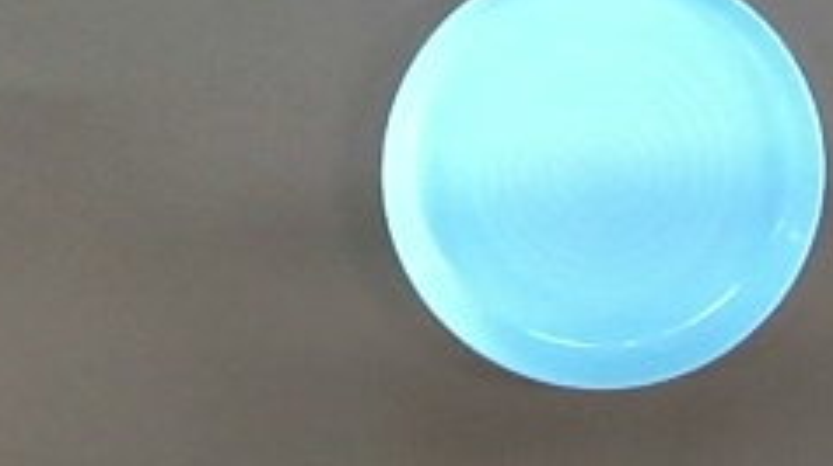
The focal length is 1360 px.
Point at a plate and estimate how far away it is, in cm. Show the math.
Pixel: (603, 152)
Edges: (383, 171), (824, 171)
Size in pixels = 824 - 383 = 441 px
True size ≈ 18.6 cm
Depth = focal length * true size / size in pixels = 1360 * 18.6 / 441 = 57.4 cm
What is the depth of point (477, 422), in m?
0.604
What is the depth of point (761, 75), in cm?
57.2
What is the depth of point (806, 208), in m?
0.575
